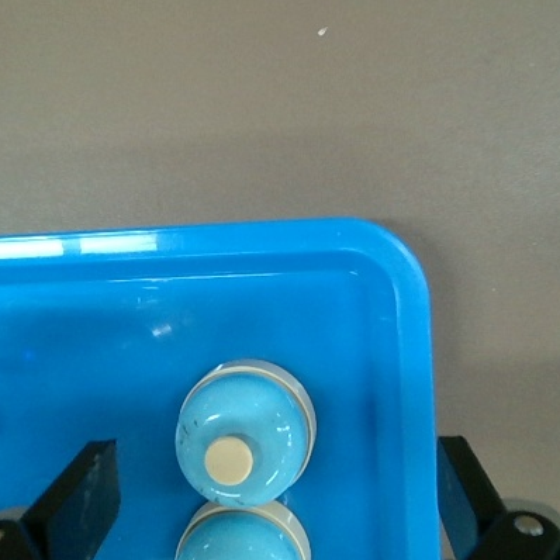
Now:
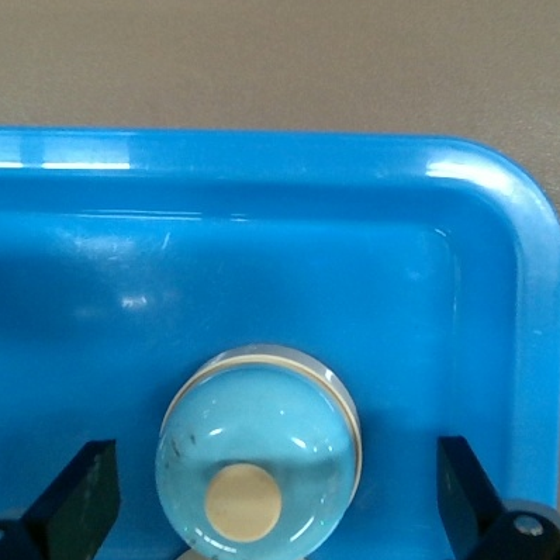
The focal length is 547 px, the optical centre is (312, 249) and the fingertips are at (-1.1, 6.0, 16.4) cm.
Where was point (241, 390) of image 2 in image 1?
[226, 391]
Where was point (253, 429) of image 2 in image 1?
[233, 414]
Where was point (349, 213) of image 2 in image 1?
[290, 266]
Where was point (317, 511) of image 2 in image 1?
[281, 462]
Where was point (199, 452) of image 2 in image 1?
[200, 432]
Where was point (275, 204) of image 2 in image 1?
[242, 266]
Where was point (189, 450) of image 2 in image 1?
[194, 431]
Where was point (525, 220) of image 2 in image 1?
[397, 268]
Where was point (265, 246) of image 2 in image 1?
[240, 292]
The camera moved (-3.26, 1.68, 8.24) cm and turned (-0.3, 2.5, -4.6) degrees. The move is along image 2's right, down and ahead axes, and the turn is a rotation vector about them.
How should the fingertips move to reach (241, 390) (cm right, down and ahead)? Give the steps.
In image 1: (226, 391)
Lens distortion: small
With the camera's turn undone = (226, 391) rotated by (0.3, -2.5, 4.6) degrees = (190, 381)
Parallax in x = 190 - 241 = -51 px
Pixels from centre = 190 - 312 = -122 px
Depth = (focal length * move right - pixels from centre * move ahead) / parallax = (547 * (-3.26) - (-122) * 8.24) / (-51) = (-1783.22 - (-1005.28)) / (-51) = -777.94 / (-51) = 15.3 cm
Right of the camera = (x - centre x) * depth / focal length = (241 - 312) * 15.3 / 547 = -2.0 cm
Down from the camera = (y - centre y) * depth / focal length = (390 - 249) * 15.3 / 547 = 3.9 cm
Offset = (right, down, depth) - fingertips = (-2.0, 3.9, 15.3) - (-1.1, 6.0, 16.4) = (-0.9, -2.1, -1.1) cm
Between the fingers? no
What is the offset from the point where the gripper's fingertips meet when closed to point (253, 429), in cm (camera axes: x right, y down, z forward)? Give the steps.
In image 1: (233, 414)
Lens distortion: small
With the camera's turn undone = (233, 414) rotated by (0.3, -2.5, 4.6) degrees = (196, 404)
Parallax in x = 196 - 253 = -57 px
Pixels from centre = 196 - 312 = -116 px
Depth = (focal length * move right - pixels from centre * move ahead) / parallax = (547 * (-3.26) - (-116) * 8.24) / (-57) = (-1783.22 - (-955.84)) / (-57) = -827.38 / (-57) = 14.5 cm
Right of the camera = (x - centre x) * depth / focal length = (253 - 312) * 14.5 / 547 = -1.6 cm
Down from the camera = (y - centre y) * depth / focal length = (429 - 249) * 14.5 / 547 = 4.8 cm
Offset = (right, down, depth) - fingertips = (-1.6, 4.8, 14.5) - (-1.1, 6.0, 16.4) = (-0.5, -1.2, -1.9) cm
Between the fingers? maybe
